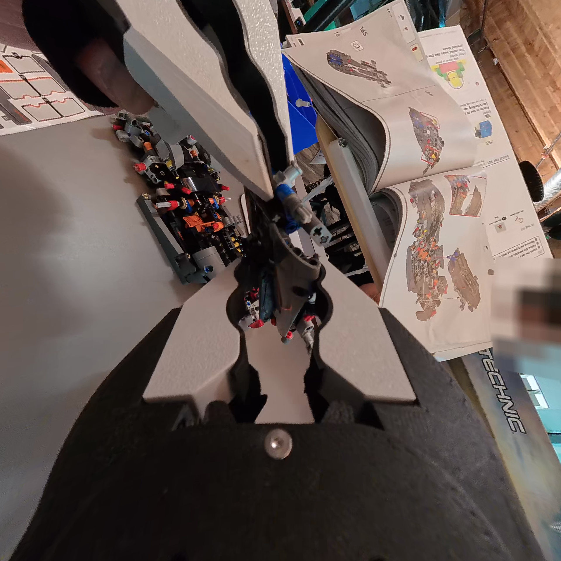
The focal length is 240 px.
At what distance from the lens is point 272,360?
1.085 feet

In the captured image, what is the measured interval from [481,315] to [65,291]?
48.2cm

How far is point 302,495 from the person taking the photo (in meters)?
0.04

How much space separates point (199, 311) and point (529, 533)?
9.5 cm

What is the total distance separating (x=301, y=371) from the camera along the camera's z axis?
14.81 inches

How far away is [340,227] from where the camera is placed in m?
2.09

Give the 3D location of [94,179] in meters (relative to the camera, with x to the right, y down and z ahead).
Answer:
(-0.174, -0.095, 0.220)

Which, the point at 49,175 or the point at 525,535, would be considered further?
the point at 49,175

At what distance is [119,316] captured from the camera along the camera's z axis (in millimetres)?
200

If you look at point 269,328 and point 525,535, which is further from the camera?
point 269,328

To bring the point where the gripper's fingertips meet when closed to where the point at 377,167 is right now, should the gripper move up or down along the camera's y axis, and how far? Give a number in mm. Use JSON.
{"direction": "up", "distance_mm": 119}

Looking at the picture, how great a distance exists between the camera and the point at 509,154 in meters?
0.38

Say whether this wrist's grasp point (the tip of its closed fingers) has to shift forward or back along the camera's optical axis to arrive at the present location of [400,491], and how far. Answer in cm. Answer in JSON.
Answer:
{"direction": "back", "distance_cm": 10.9}

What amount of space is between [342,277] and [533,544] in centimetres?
8.7

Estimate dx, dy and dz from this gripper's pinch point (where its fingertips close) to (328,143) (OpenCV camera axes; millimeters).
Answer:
(65, -173, 169)

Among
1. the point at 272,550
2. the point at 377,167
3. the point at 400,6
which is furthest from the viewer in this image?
the point at 400,6

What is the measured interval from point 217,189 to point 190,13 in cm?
19.8

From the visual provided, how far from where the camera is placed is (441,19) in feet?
15.11

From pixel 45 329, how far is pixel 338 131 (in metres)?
0.36

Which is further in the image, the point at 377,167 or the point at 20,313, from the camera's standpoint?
the point at 377,167

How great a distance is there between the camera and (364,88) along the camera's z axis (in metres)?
0.28

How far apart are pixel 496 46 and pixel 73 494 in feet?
24.18

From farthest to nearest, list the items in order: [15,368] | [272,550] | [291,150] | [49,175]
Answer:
[49,175], [15,368], [291,150], [272,550]

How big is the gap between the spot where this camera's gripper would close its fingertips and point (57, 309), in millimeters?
166

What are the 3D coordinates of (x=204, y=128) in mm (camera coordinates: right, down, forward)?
(-27, -54, 84)

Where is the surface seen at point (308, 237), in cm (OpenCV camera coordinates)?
(6.6, -10.2, 55.9)

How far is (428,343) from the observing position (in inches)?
12.72
